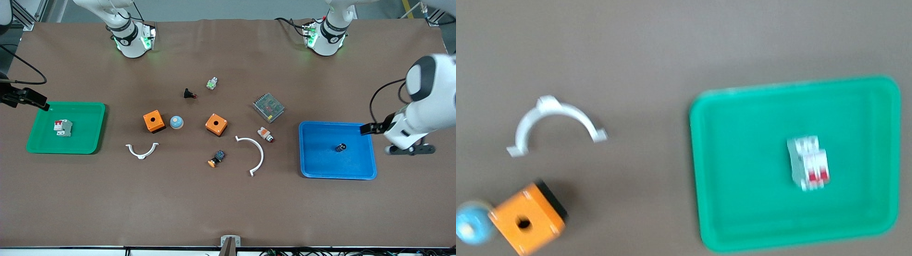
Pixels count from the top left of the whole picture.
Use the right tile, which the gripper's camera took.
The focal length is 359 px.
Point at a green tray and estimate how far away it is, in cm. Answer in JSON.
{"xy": [735, 223], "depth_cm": 61.3}
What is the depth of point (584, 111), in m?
0.564
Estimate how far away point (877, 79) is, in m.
0.559
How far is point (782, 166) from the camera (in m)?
0.598
